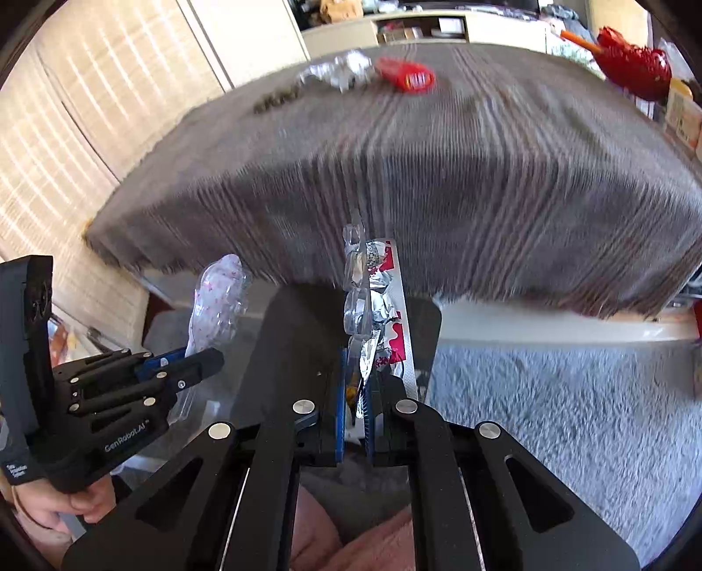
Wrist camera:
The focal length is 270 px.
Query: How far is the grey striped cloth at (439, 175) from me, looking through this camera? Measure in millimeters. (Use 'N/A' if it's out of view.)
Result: 149 mm
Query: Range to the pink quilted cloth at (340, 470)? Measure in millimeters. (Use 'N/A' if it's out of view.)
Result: N/A
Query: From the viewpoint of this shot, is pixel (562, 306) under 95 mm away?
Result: no
